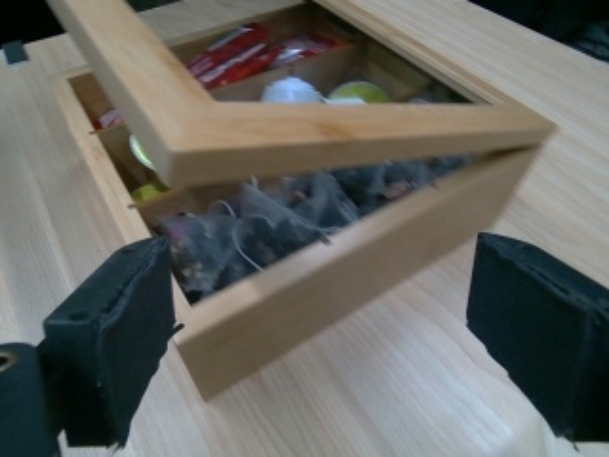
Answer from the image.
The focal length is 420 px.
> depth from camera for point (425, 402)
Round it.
Around 0.22 meters
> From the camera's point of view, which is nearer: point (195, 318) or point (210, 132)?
Point (210, 132)
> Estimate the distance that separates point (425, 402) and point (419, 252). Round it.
Around 0.08 meters
